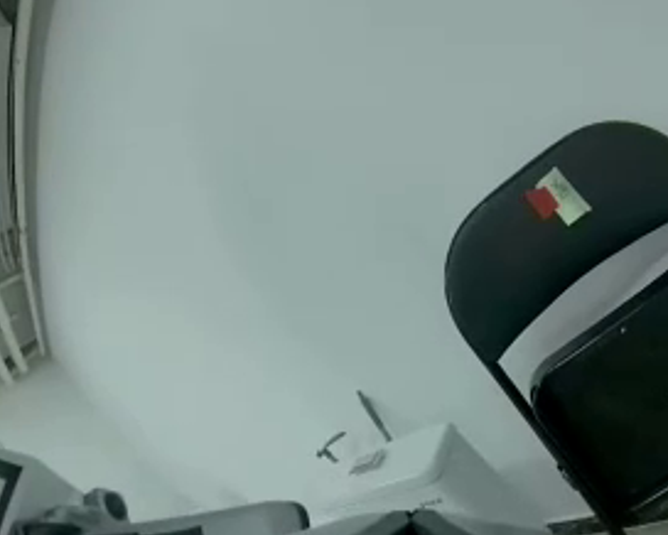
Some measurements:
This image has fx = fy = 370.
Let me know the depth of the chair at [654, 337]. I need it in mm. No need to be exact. Its depth is about 428 mm.
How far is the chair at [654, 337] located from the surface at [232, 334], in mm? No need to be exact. Roughly 1133 mm in a straight line.
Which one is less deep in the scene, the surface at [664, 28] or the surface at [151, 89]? The nearer one is the surface at [664, 28].
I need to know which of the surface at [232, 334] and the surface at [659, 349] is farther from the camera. The surface at [232, 334] is the farther one.
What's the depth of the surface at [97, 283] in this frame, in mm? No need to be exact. Approximately 1609 mm.
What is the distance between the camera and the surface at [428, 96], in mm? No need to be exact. Its depth is about 620 mm.
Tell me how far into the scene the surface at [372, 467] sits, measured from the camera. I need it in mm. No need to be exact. Around 642 mm.
